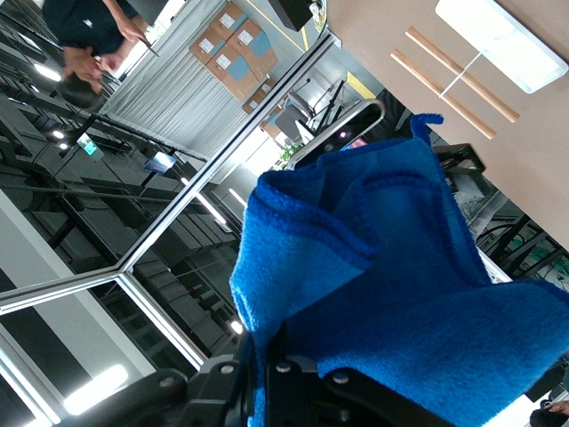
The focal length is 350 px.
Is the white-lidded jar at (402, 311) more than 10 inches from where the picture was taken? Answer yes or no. I can't tell, because I don't see any white-lidded jar.
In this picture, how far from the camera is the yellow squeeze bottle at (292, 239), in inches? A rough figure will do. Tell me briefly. I can't answer that: there isn't a yellow squeeze bottle in the photo.
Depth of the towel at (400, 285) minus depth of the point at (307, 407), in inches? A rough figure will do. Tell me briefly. 3 inches farther.
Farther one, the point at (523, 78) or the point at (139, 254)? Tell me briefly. Farther: the point at (139, 254)
